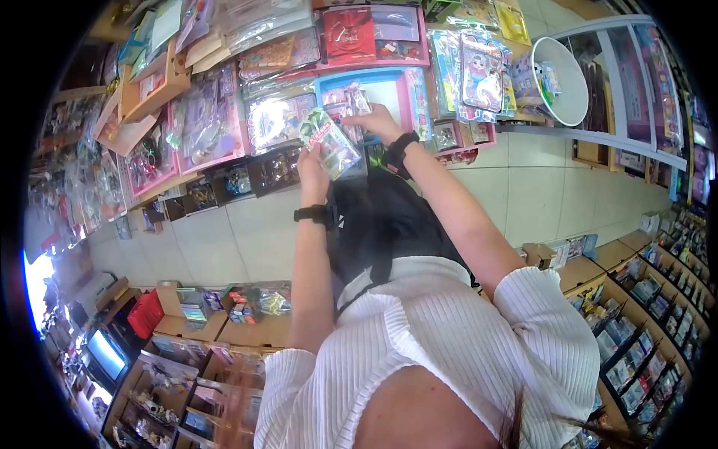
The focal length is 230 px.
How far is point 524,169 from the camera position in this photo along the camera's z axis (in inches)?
50.52

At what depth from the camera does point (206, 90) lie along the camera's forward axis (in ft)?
1.108

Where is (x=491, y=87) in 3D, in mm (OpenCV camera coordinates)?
(249, -306, 372)

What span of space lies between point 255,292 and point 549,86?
1795 millimetres

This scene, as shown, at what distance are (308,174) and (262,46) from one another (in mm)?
302

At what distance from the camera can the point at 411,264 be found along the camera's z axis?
1.265ft

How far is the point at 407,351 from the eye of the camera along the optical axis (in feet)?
0.616

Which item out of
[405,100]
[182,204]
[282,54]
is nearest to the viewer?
[282,54]

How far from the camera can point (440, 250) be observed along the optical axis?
0.417 m

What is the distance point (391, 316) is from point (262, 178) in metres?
1.137

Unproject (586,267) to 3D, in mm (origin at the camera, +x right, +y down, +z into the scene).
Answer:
(2092, 352, 1530)

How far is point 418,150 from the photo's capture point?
0.365 meters

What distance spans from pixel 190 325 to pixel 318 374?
1.779 meters

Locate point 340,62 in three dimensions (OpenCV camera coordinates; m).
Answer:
(-0.069, -0.346, 0.377)

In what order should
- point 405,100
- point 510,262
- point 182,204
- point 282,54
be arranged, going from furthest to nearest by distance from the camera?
point 182,204, point 405,100, point 282,54, point 510,262

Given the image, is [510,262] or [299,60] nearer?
[510,262]

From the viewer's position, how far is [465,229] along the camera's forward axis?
32.5 centimetres

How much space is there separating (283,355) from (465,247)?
0.295 meters

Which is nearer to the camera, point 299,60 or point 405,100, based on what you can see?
point 299,60

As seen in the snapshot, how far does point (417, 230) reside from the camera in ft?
1.595

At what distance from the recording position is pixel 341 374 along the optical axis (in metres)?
0.189

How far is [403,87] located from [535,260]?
1.486 meters

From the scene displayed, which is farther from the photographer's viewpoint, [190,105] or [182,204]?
[182,204]
